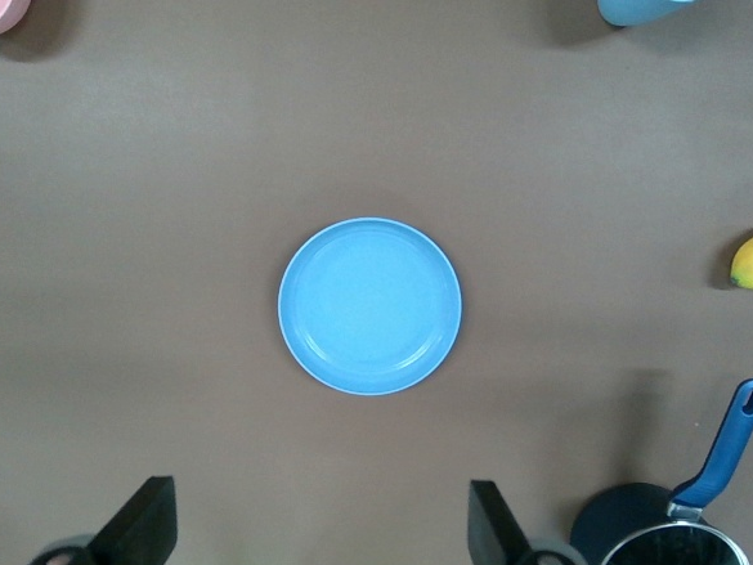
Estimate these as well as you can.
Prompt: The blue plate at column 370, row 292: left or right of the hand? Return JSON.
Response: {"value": "right"}

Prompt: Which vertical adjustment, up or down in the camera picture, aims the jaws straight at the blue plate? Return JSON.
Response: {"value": "up"}

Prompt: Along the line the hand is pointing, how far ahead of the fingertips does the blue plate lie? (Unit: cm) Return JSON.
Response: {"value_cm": 40.2}

